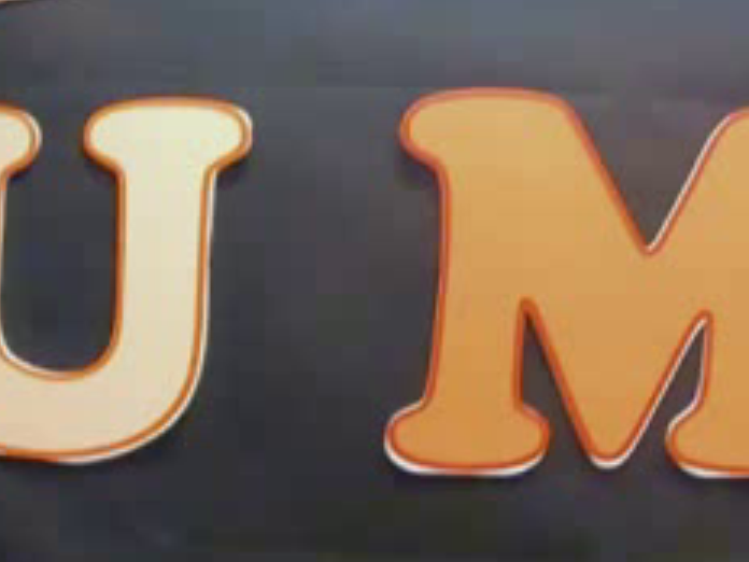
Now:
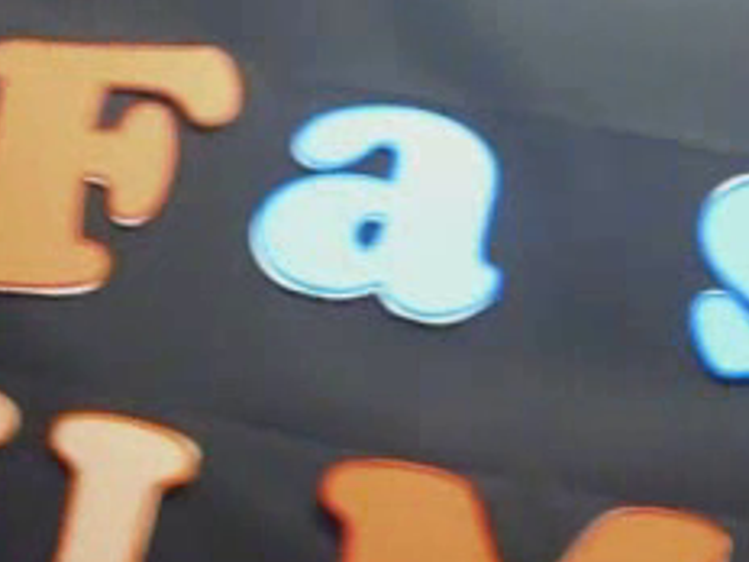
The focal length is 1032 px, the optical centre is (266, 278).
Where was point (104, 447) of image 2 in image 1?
[144, 138]
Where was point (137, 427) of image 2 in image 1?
[177, 108]
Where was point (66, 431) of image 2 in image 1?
[98, 130]
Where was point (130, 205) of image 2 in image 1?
out of view
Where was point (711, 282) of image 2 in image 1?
out of view
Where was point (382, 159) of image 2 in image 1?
out of view
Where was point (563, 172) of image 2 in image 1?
out of view
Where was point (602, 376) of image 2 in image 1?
out of view
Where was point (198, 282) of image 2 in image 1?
out of view
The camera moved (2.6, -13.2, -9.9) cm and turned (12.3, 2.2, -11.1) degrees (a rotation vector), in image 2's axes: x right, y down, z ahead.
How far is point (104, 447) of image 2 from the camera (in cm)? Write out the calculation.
Match in image 1: (144, 138)
Lens distortion: too large to triangulate
Depth by eye ~ 88.6 cm
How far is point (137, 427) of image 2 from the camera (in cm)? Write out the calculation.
Match in image 1: (177, 108)
Lens distortion: too large to triangulate
Depth by eye ~ 89.1 cm
